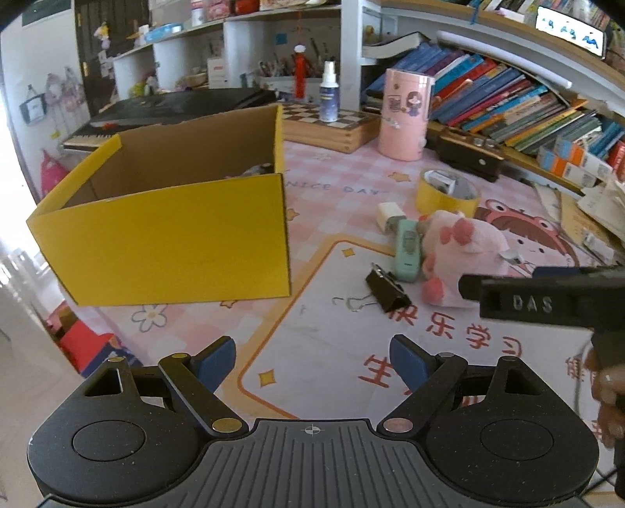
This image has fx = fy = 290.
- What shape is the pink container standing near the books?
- The pink container is shaped like an upright cylinder.
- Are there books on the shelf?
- Yes, there is a row of books on the shelf.
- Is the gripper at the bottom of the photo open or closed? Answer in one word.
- Open
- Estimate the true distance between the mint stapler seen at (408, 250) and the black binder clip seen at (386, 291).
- Somewhere around 5.7 centimeters.
